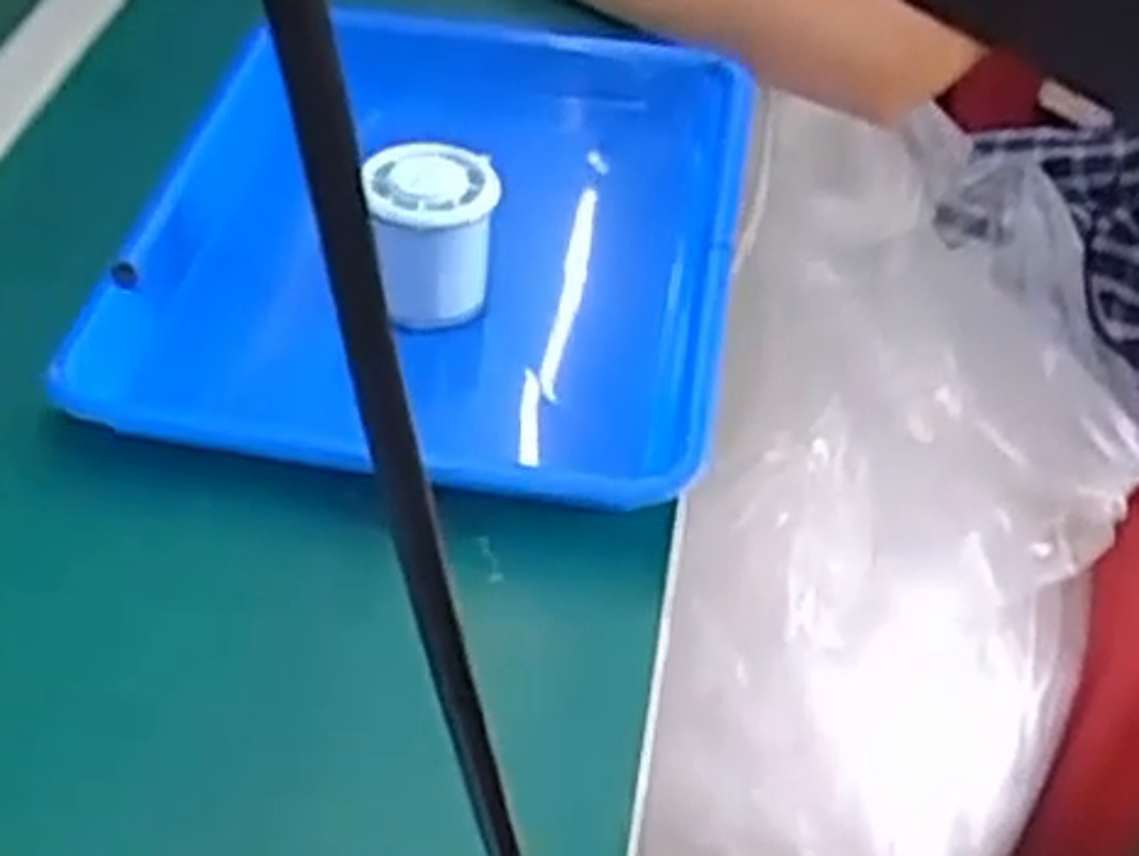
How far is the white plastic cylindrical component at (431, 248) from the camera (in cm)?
67.6
